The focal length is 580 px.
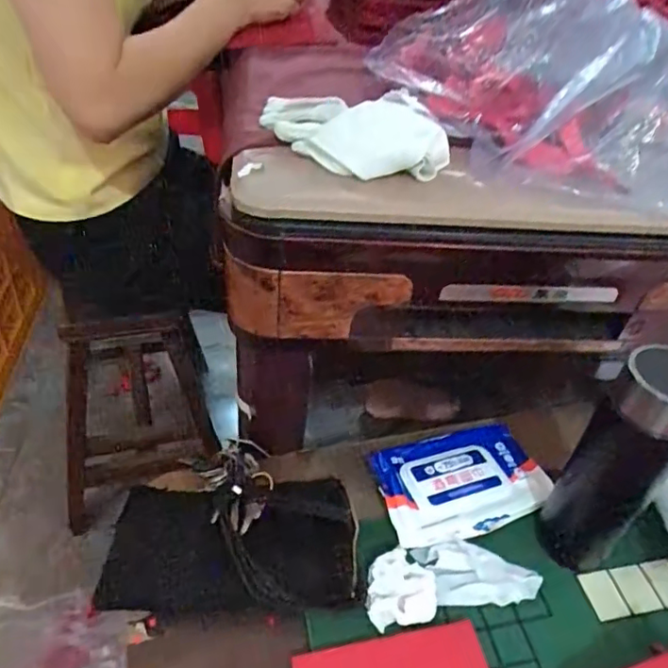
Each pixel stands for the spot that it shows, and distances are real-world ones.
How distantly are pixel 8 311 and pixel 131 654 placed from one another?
0.818 m

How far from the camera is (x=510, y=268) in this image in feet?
1.453

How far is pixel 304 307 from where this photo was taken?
1.464 feet

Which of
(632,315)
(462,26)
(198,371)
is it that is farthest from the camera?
(198,371)

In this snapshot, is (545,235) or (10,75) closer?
(545,235)

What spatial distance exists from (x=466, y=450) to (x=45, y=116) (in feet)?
1.842

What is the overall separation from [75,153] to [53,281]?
0.407m

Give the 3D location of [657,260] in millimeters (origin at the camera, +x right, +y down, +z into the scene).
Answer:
(251, -57, 448)

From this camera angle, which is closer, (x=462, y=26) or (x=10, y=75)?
(x=462, y=26)

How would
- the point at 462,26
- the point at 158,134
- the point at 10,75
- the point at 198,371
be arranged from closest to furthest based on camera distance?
1. the point at 462,26
2. the point at 10,75
3. the point at 158,134
4. the point at 198,371

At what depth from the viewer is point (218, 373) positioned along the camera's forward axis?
1256 mm

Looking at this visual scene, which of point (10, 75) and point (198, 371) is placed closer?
point (10, 75)

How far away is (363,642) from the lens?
422 mm

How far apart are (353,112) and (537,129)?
0.466 feet

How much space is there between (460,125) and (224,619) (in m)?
0.435

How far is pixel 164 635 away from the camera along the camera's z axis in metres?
0.432

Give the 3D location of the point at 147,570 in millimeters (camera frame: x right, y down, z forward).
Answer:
(-147, 186, 455)

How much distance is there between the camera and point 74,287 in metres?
1.022

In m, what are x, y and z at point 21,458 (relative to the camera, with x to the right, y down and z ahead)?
(-0.566, 0.224, 1.043)

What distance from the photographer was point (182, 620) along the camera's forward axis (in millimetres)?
437

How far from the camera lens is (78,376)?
3.858 feet

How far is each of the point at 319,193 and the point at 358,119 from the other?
0.081 m

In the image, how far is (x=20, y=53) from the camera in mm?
527
